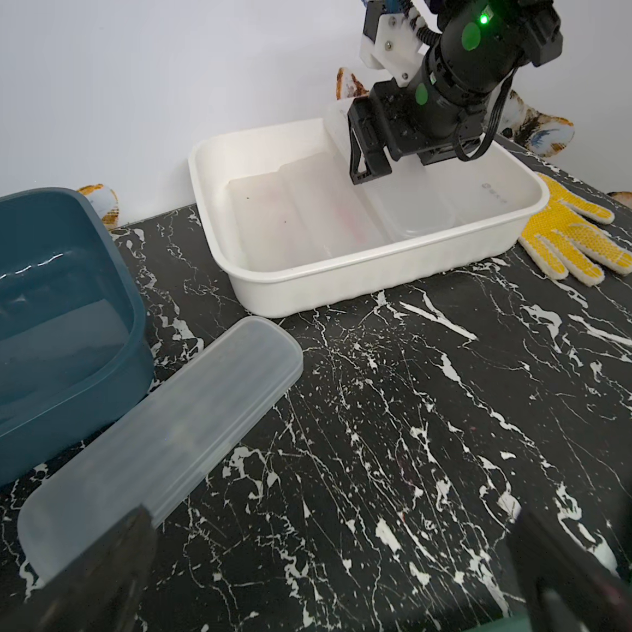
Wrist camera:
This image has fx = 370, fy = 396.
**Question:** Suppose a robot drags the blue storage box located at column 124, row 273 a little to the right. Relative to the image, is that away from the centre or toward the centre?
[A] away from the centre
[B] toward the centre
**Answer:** B

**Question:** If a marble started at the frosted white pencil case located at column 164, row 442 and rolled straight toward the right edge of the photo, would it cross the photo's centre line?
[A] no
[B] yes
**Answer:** B

